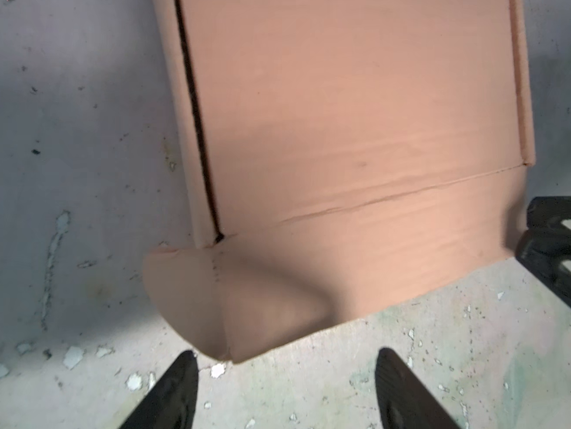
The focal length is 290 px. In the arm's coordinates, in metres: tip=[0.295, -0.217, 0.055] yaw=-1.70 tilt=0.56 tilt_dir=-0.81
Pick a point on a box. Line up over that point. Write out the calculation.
Box: at (344, 31)
Where the gripper would land: (276, 354)
Offset right in the image ≈ 0.024 m
Offset up in the image ≈ 0.103 m
Image right, in the arm's axes = (cos(yaw), sin(yaw)) = (cos(-1.70), sin(-1.70)) = (-0.129, -0.992)
Image up, in the arm's axes = (-sin(yaw), cos(yaw)) = (0.992, -0.129)
Move = offset right * image right + offset up * image up = 0.024 * (-0.129, -0.992) + 0.103 * (0.992, -0.129) = (0.099, -0.037) m
Target = tip + move = (0.295, -0.217) + (0.099, -0.037) = (0.394, -0.254) m
Distance to move = sqrt(0.099^2 + (-0.037)^2) = 0.106 m
Already lined up (within 0.02 m)? 0.106 >= 0.02, so no
